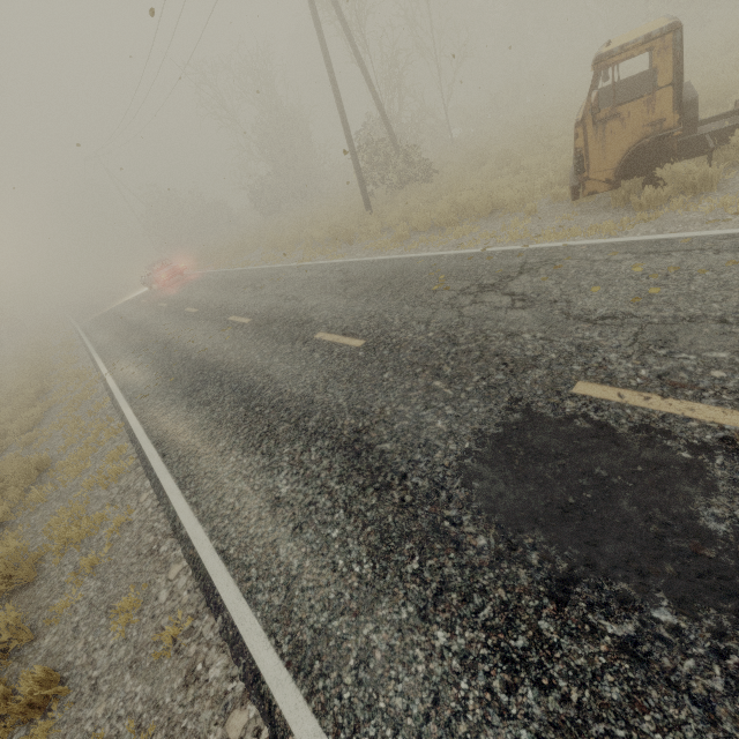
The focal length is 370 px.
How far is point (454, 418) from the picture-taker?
4121mm

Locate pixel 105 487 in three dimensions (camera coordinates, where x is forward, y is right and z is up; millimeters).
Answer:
(6543, -4672, -2096)

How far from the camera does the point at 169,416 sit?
7488mm

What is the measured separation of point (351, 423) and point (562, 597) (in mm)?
2917

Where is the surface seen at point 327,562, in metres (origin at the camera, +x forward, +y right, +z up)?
(3.41, -0.39, -1.79)

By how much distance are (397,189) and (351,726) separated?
1782 cm

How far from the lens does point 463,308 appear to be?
5992 millimetres

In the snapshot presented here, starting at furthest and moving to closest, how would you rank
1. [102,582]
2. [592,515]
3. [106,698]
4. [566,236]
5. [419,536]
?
[566,236] > [102,582] > [106,698] > [419,536] > [592,515]

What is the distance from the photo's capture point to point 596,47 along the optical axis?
24938 mm

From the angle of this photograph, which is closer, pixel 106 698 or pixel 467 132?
pixel 106 698

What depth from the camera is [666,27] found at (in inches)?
222

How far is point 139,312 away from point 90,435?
12.5 metres

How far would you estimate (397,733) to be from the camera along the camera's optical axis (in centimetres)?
230

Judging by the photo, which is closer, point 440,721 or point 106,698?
point 440,721

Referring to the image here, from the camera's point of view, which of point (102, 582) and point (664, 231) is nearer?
point (102, 582)

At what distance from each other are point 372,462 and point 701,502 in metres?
2.76

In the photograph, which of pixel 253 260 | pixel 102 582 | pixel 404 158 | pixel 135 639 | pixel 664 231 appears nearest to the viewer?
pixel 135 639

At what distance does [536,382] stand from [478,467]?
123 centimetres

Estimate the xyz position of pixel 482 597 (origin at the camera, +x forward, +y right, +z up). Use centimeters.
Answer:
(267, 81, -165)

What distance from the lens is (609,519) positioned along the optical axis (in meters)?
2.70

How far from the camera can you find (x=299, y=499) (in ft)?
13.7

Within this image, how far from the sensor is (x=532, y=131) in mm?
14555
